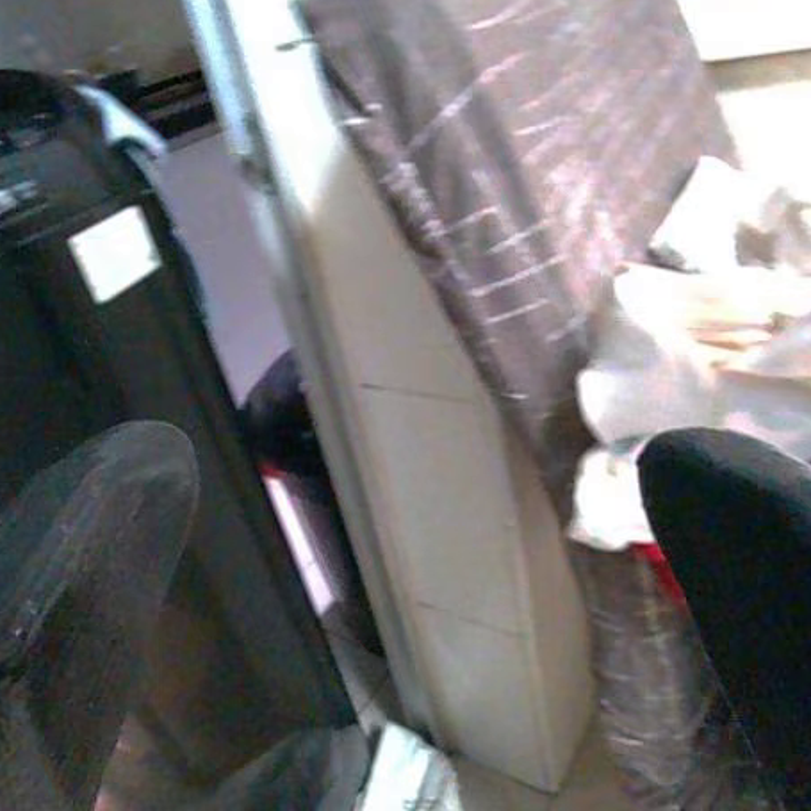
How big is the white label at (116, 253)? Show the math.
Physical span ~ 4.7 cm
Edges: (101, 223), (132, 283)
Apparent span = sqrt((132 - 101)**2 + (283 - 223)**2) = 68 px
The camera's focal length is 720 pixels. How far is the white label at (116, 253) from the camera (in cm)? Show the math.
Distance = focal length * physical span / apparent span = 720 * 4.7 / 68 = 49.8 cm
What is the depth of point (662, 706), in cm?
41.9
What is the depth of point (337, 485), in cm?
78.4
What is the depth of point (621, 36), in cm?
46.1
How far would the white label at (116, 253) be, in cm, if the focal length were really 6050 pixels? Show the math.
Distance = focal length * physical span / apparent span = 6050 * 4.7 / 68 = 418.2 cm
